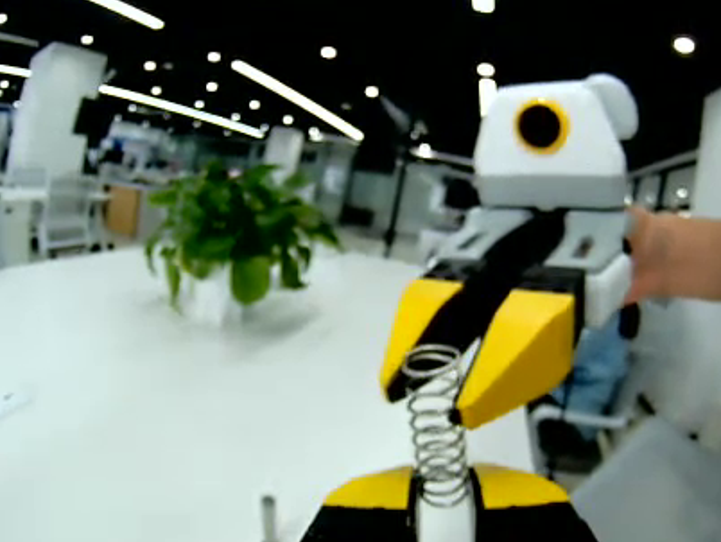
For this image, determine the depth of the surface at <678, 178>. 3.105 metres
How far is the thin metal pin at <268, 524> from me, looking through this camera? 0.234 metres
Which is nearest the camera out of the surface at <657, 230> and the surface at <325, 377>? the surface at <657, 230>
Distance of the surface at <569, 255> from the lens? 0.127 metres
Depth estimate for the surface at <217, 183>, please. 0.631 metres
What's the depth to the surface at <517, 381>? 0.091 metres
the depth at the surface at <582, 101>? 0.144 metres
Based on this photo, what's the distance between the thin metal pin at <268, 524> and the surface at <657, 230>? 0.344 metres
